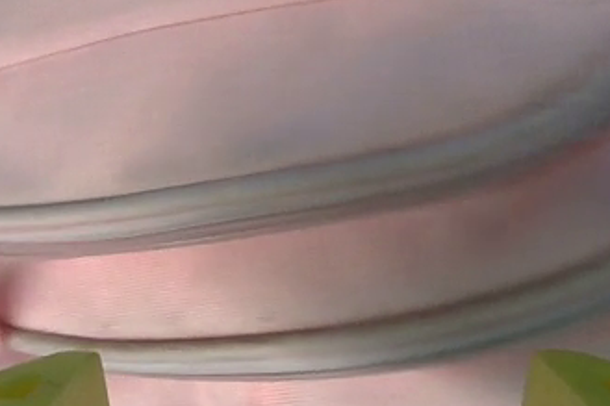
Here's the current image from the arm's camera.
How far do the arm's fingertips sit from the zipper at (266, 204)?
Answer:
1.7 in
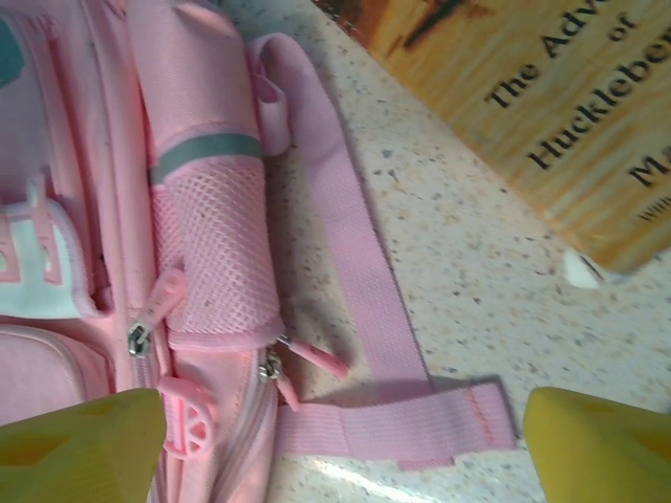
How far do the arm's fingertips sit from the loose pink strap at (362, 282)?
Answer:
3.7 in
